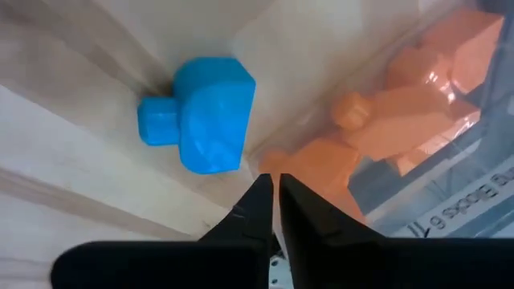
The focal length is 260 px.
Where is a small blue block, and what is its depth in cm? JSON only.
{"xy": [204, 112], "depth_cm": 14.3}
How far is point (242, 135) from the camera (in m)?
0.163
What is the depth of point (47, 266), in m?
0.209
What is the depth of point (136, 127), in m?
0.166
